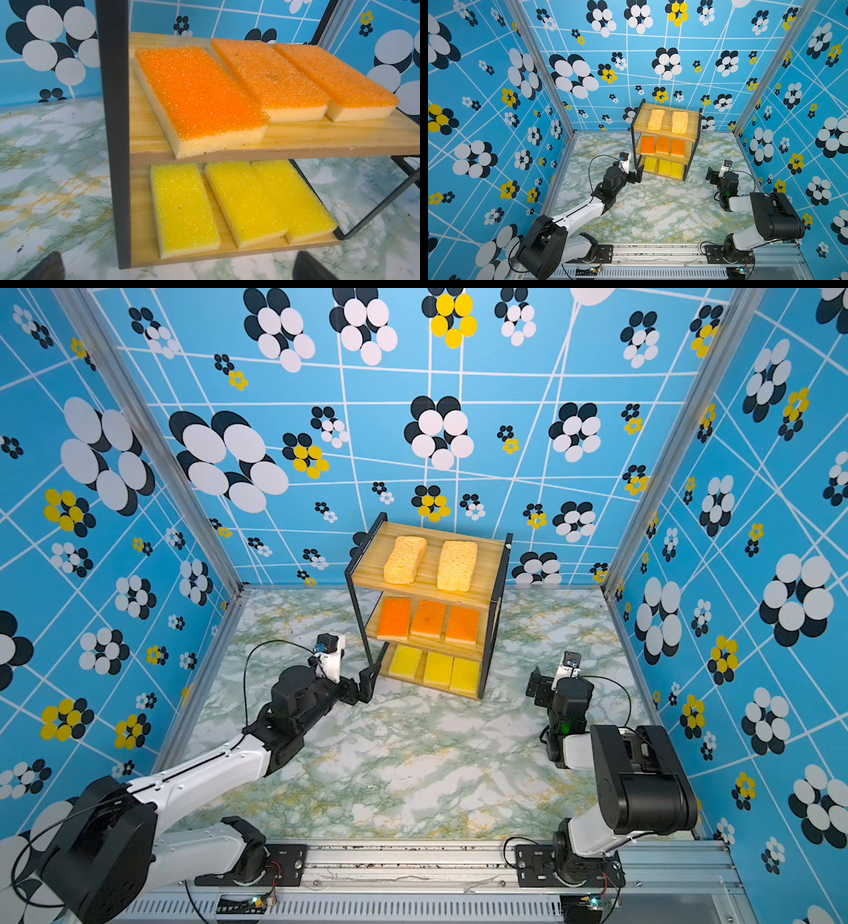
Prompt: Tell me whether the jaws would still fall short of the black frame post at (114,97) once pushed 0.12m along their axis.
Response: No.

Prompt: Which way is the black frame post at (114,97) from the fingertips, left or right, and how far (metres)?
Response: left by 0.030

